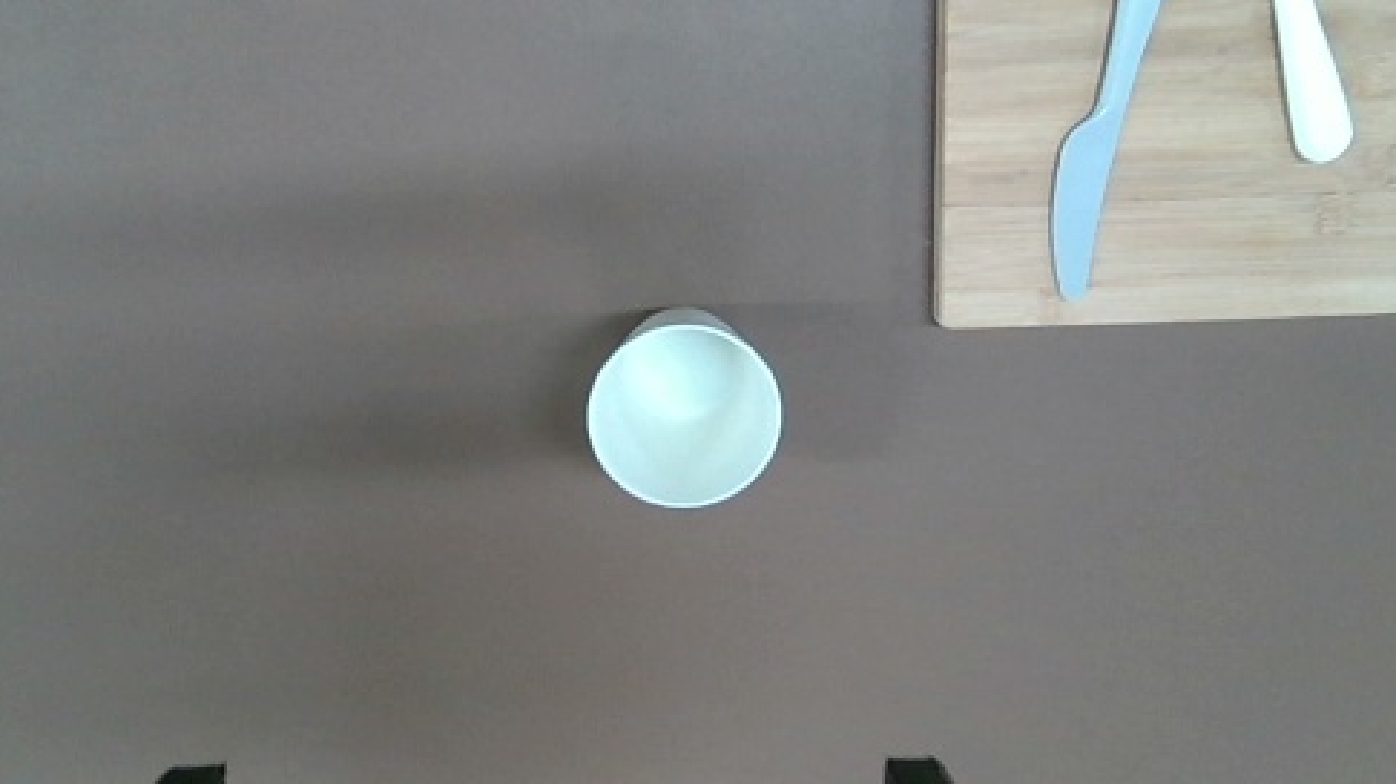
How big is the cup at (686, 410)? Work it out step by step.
Actual size ≈ 8.0 cm
Endpoints: (616, 481), (750, 347)
Apparent size = √((750 - 616)² + (481 - 347)²) = 190 px
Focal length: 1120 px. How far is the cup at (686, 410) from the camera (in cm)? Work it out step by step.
Distance from the camera = focal length · actual size / apparent size = 1120 · 8.0 / 190 = 47.2 cm
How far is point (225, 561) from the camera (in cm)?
55.1
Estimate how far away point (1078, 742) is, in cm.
55.8
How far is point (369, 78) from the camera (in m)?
0.489
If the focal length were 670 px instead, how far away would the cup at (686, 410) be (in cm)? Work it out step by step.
Distance from the camera = focal length · actual size / apparent size = 670 · 8.0 / 190 = 28.2 cm
